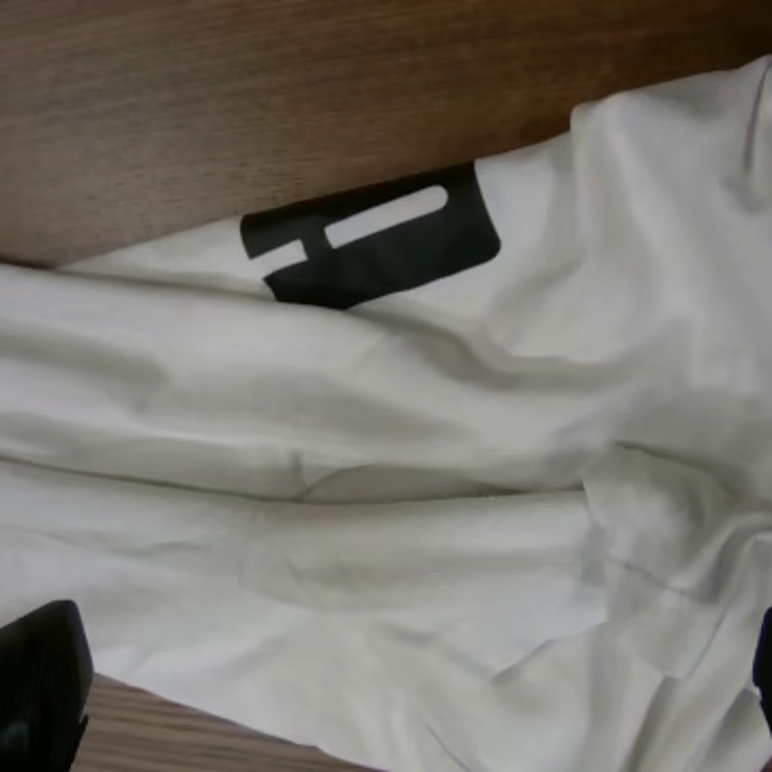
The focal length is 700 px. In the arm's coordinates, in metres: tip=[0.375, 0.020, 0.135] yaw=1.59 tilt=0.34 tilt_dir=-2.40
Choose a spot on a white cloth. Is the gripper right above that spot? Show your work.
White cloth: at (423, 522)
Going straight down, the gripper lands at: (531, 429)
Error right in the picture: about -0.034 m
Error up in the picture: about -0.032 m
Picture right, in the arm's axes = (cos(yaw), sin(yaw)) = (cos(1.59), sin(1.59)) = (-0.019, 1.000)
Picture up, in the arm's axes = (-sin(yaw), cos(yaw)) = (-1.000, -0.019)
Move = error right * picture right + error up * picture up = -0.034 * (-0.019, 1.000) + (-0.032) * (-1.000, -0.019) = (0.033, -0.033) m
New position = tip + move = (0.375, 0.020) + (0.033, -0.033) = (0.408, -0.013) m
Distance to move = sqrt(0.033^2 + (-0.033)^2) = 0.047 m
Lined up (within 0.02 m)? 0.047 >= 0.02, so no
